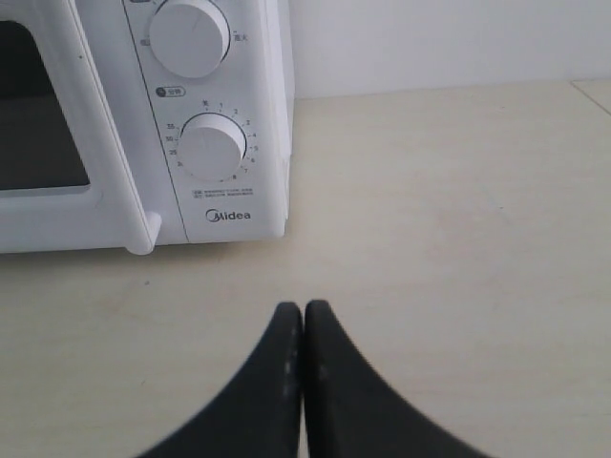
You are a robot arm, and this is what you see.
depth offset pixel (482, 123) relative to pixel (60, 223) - 21 cm
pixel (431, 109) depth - 61 cm
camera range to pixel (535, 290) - 34 cm
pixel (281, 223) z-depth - 39 cm
